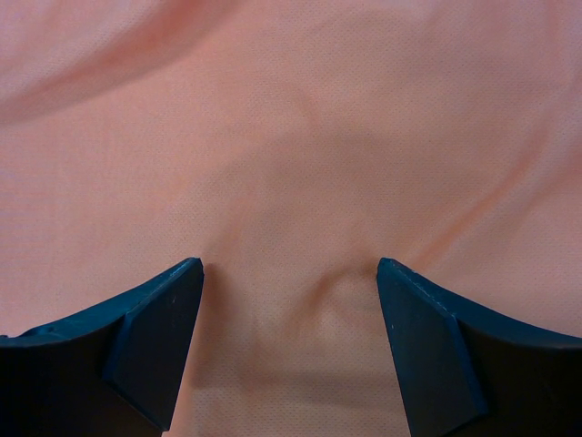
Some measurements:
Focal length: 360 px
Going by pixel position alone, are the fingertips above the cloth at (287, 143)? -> No.
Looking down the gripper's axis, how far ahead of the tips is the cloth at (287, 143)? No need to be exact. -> About 5cm.
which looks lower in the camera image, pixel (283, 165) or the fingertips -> The fingertips.
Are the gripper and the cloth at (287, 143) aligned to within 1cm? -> No.
